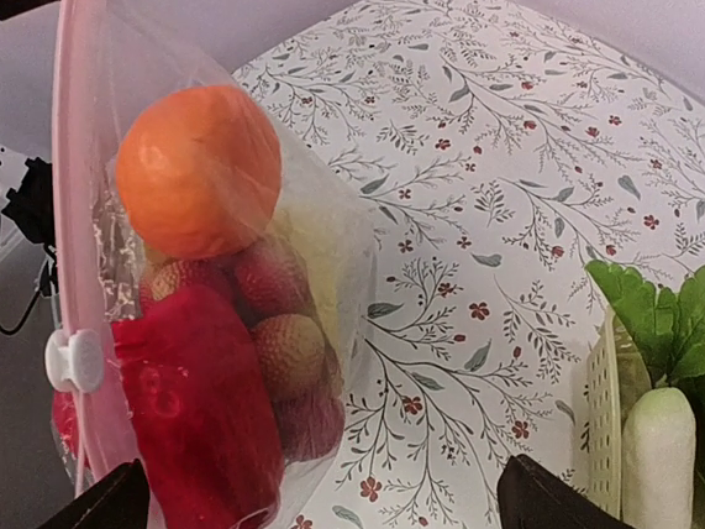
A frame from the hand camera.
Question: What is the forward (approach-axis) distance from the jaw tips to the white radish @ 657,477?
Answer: The fingertips would come level with the white radish @ 657,477 after a forward move of 46 mm.

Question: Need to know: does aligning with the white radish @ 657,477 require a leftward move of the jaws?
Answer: no

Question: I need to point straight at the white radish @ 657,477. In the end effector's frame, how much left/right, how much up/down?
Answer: In the gripper's frame, pointing the fingers straight at the white radish @ 657,477 calls for a shift of 210 mm to the right and 105 mm down.

